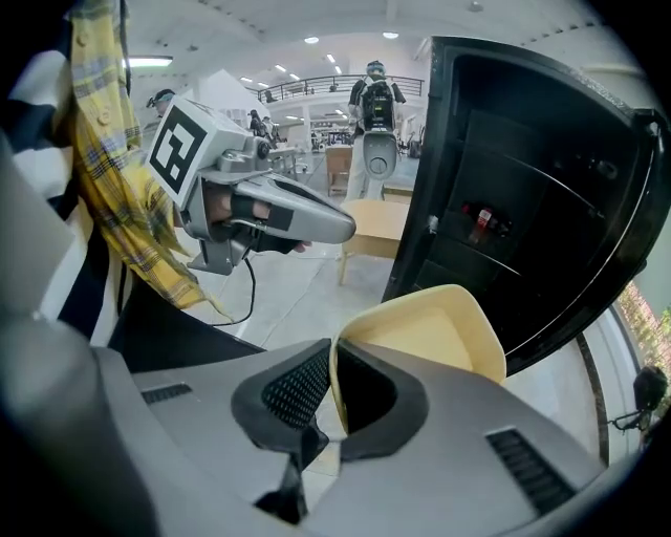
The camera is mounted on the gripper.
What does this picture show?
A gripper holds a pale yellow plastic container beside an open black door or lid, while a person in a plaid shirt holds another gripper and someone stands farther back in a large white room.
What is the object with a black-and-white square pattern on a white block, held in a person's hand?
It is a grey hand-held gripper device with a marker on it.
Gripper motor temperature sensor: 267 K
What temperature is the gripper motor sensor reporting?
The gripper motor sensor reports 267 K.
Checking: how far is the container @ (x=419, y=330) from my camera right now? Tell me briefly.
134 mm, roughly.
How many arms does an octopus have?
Eight arms
